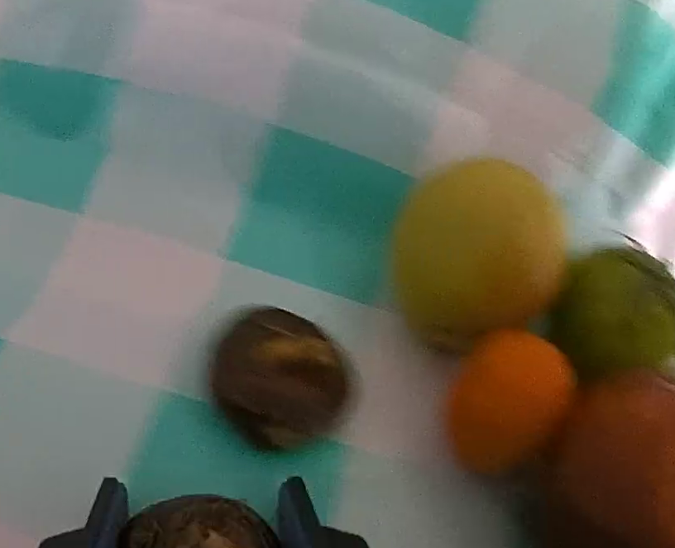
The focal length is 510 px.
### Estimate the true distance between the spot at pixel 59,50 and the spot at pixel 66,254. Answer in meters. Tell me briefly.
0.073 metres or so.

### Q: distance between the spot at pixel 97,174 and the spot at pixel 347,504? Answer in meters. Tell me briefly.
Roughly 0.132 metres in a straight line.

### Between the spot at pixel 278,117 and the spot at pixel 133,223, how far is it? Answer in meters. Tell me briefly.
Roughly 0.059 metres in a straight line.

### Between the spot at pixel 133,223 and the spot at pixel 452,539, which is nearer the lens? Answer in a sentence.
The spot at pixel 452,539 is in front.

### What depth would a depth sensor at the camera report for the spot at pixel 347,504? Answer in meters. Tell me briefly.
Roughly 0.120 metres from the viewpoint.

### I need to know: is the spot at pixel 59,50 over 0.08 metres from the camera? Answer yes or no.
Yes

